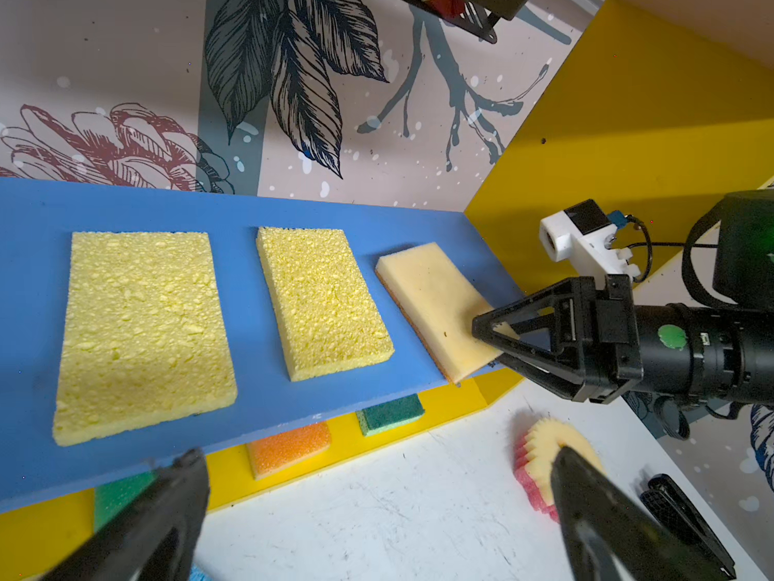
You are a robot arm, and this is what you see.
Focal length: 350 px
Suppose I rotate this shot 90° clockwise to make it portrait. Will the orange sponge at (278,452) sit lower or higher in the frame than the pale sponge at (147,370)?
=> lower
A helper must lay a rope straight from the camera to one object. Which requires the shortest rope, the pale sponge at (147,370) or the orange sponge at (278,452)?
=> the pale sponge
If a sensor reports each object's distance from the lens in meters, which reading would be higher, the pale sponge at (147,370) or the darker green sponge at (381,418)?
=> the darker green sponge
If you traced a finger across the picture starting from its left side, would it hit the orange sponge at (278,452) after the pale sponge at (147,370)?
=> yes
